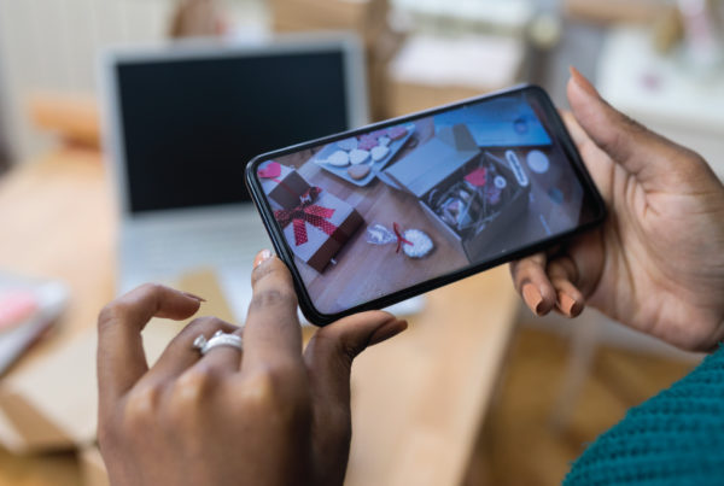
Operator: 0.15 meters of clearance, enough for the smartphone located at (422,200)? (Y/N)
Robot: Y.
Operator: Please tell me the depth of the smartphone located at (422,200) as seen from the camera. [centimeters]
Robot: 46.2
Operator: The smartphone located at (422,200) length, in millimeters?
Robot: 150
